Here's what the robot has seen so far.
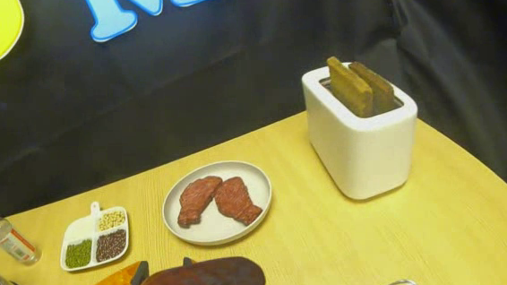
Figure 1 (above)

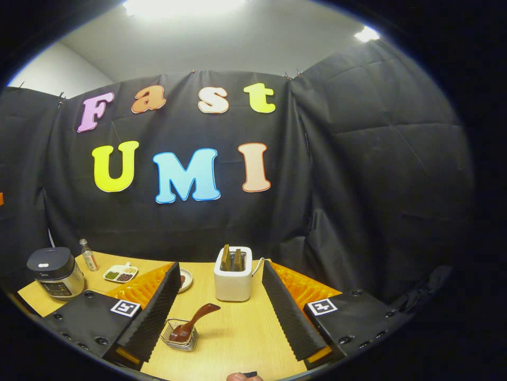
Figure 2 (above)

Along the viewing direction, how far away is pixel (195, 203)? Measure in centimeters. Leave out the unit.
88.6
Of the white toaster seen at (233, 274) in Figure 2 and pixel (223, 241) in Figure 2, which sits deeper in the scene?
pixel (223, 241) in Figure 2
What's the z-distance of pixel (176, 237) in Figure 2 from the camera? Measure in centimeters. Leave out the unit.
85.1
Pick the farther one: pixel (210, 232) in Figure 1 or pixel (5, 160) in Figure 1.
pixel (5, 160) in Figure 1
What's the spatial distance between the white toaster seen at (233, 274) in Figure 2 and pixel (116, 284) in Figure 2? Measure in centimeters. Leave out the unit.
54.2
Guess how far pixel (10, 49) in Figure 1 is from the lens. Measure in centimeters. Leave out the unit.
45.4
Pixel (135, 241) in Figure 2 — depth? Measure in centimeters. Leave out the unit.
77.7
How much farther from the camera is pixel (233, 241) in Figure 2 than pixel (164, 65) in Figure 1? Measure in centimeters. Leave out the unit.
29.5
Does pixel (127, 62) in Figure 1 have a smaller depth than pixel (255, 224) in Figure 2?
yep
